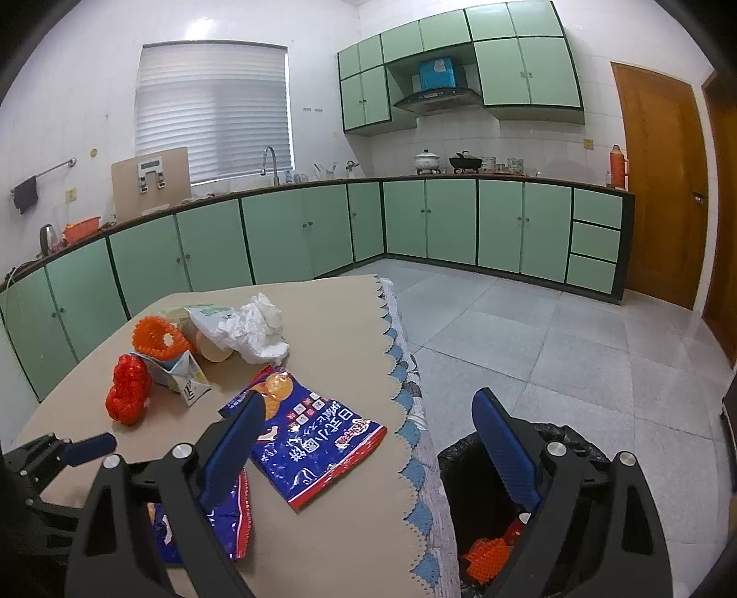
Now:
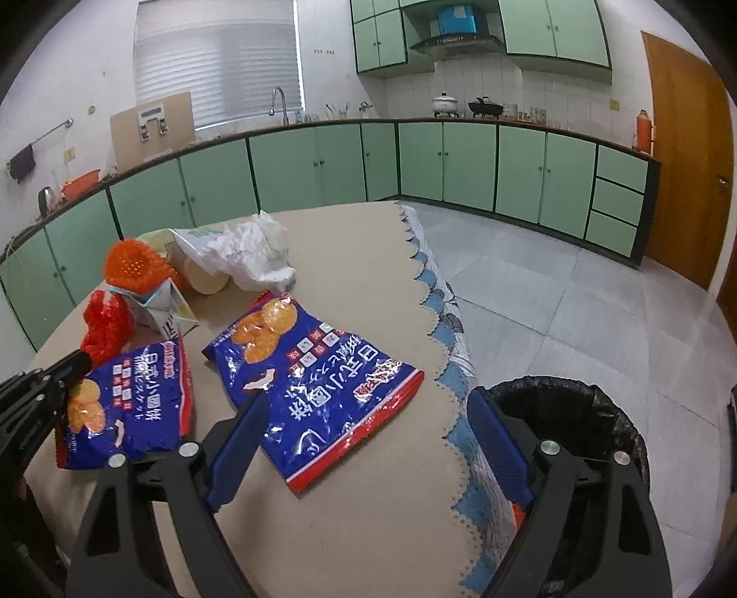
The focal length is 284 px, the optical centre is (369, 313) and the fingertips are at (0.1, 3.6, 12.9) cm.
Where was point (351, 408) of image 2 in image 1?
[333, 453]
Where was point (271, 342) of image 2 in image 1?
[274, 406]
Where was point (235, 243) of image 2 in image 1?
[241, 326]
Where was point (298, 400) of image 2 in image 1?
[295, 448]
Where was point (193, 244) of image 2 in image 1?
[206, 323]
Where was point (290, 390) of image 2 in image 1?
[289, 441]
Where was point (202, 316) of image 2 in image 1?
[213, 381]
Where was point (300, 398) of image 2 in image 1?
[296, 446]
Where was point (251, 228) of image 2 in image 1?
[252, 310]
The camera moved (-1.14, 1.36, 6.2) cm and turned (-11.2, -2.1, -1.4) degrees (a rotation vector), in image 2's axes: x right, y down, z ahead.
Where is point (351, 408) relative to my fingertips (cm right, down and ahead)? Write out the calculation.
In image 1: (333, 453)
Lens distortion: too large to triangulate
Depth ≈ 13.4 cm
Right of the camera ≈ -0.9 cm
Down from the camera ≈ 4.7 cm
From the fingertips = (right, down, depth) - fingertips = (-0.9, 4.7, 13.4) - (0.1, 3.6, 12.9) = (-1.0, 1.1, 0.5) cm
Is that point where the fingertips would close? maybe
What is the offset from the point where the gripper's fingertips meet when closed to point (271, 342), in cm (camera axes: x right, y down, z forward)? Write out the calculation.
In image 1: (274, 406)
Lens distortion: too large to triangulate
Depth ≈ 16.5 cm
Right of the camera ≈ -6.0 cm
Down from the camera ≈ 1.8 cm
From the fingertips = (right, down, depth) - fingertips = (-6.0, 1.8, 16.5) - (0.1, 3.6, 12.9) = (-6.1, -1.8, 3.6) cm
Is that point where the fingertips would close? no
